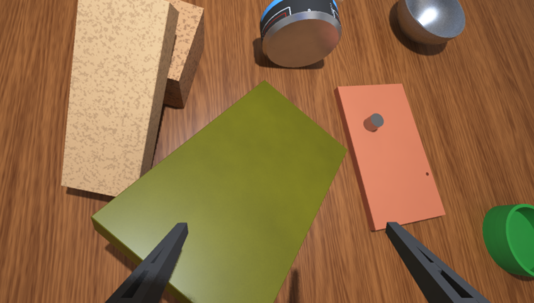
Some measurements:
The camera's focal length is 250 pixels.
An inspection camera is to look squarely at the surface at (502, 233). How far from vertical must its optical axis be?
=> roughly 90 deg
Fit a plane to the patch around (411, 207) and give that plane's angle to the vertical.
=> roughly 90 deg
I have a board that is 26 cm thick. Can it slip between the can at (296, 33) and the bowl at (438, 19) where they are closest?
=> no
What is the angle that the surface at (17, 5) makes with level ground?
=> roughly 0 deg
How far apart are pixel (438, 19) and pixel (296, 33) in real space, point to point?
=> roughly 27 cm
